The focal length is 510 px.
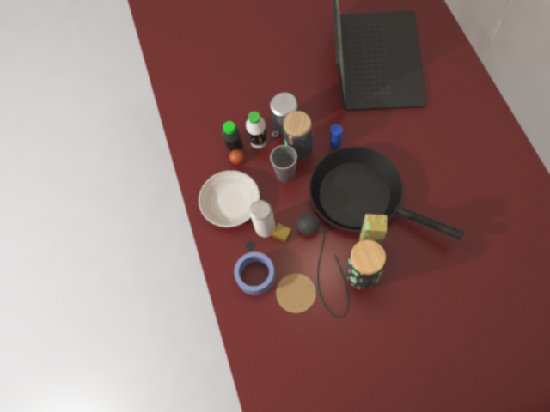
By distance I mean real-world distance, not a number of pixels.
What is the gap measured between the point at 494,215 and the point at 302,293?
534 millimetres

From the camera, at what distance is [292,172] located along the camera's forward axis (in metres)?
1.331

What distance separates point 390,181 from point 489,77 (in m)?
0.448

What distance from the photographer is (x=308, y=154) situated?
1380 millimetres

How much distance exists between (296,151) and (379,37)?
0.476 meters

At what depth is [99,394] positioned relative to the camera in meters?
1.828

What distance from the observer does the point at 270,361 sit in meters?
1.207

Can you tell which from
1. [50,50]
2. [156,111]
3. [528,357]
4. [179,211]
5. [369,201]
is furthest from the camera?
[50,50]

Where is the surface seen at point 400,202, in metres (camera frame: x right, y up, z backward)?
(0.319, 0.010, -1.286)

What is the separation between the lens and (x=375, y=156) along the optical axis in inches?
53.19

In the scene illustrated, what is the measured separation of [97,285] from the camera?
1.982 meters

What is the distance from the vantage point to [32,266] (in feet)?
6.666

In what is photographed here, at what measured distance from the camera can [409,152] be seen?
1.386m

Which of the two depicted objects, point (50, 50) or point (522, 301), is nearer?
point (522, 301)

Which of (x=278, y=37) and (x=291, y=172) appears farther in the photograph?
(x=278, y=37)

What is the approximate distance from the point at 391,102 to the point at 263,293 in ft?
2.118

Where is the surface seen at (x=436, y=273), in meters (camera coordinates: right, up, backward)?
(0.401, -0.167, -1.256)
